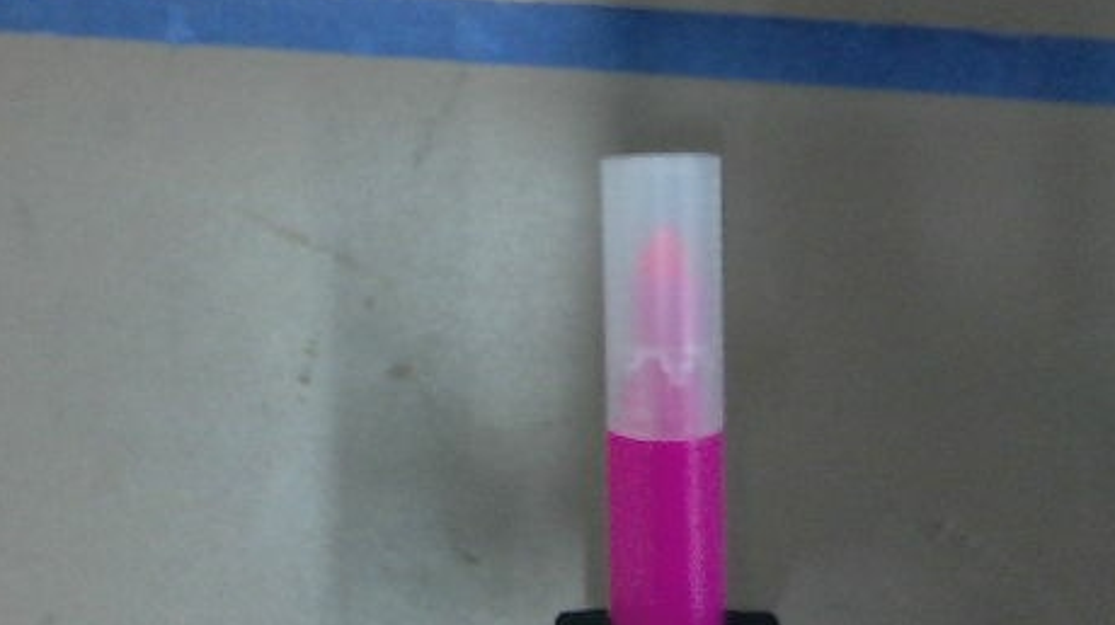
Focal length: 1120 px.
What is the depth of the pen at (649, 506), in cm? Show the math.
True size ≈ 1.5 cm
Endpoints: (610, 507), (724, 505)
Size in the image = √((724 - 610)² + (507 - 505)²) = 114 px
Distance from the camera = focal length × true size / size in the image = 1120 × 1.5 / 114 = 14.7 cm
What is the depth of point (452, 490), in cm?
17.9
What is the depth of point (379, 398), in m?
0.178
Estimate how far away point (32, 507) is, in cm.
18.1
